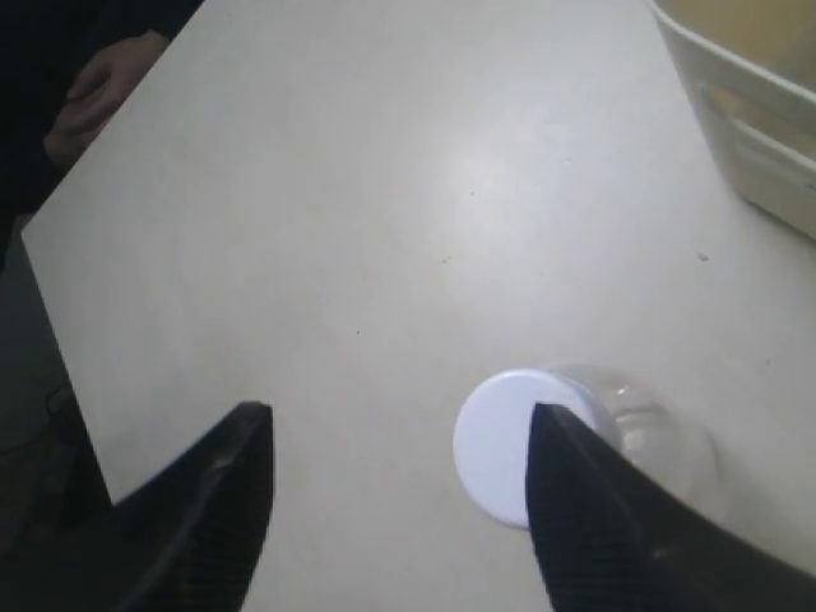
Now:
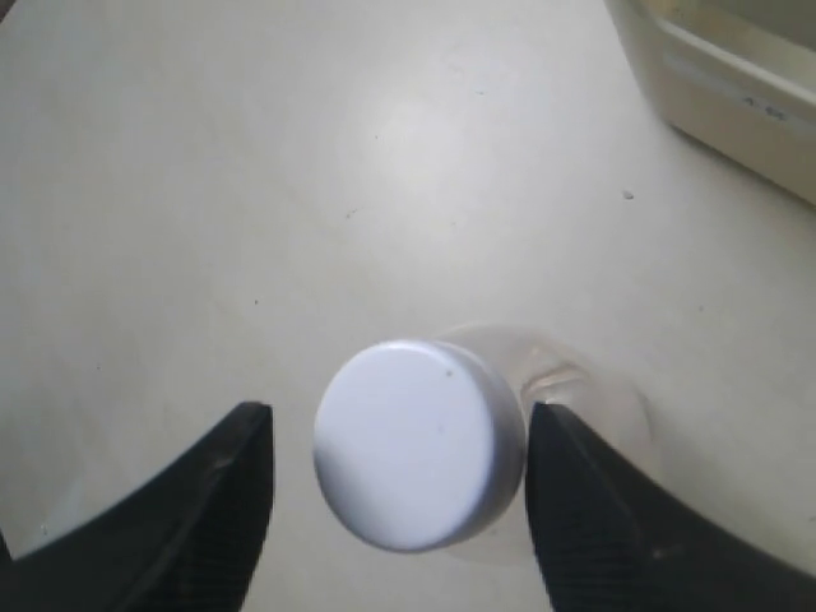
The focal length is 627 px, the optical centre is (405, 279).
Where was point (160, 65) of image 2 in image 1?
[282, 125]
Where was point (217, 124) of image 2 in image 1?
[331, 177]
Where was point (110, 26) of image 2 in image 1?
[240, 89]
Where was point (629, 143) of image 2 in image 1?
[704, 211]
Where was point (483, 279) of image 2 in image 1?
[567, 325]
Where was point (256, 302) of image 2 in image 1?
[360, 334]
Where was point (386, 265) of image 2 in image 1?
[478, 308]
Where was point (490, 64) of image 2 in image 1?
[578, 136]
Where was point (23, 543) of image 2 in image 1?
hidden
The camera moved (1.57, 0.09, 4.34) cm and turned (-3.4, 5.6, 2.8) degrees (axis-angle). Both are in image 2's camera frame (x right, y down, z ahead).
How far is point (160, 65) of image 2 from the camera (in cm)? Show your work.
Same point in image 1: (282, 125)
Lens distortion: small
With the camera's turn undone = (282, 125) rotated by (3.4, -5.6, -2.8) degrees = (206, 88)
Shift in x = 206 - 160 = 46 px
Pixels from centre = 206 - 405 = -199 px
Depth = (focal length × move right - pixels from centre × move ahead) / shift = (627 × 1.57 - (-199) × 4.34) / 46 = (984.39 - (-863.66)) / 46 = 1848.05 / 46 = 40.2 cm
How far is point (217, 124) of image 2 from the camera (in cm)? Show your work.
Same point in image 1: (331, 177)
Lens distortion: small
With the camera's turn undone = (331, 177) rotated by (3.4, -5.6, -2.8) degrees = (261, 142)
Shift in x = 261 - 217 = 44 px
Pixels from centre = 261 - 405 = -144 px
Depth = (focal length × move right - pixels from centre × move ahead) / shift = (627 × 1.57 - (-144) × 4.34) / 44 = (984.39 - (-624.96)) / 44 = 1609.35 / 44 = 36.6 cm
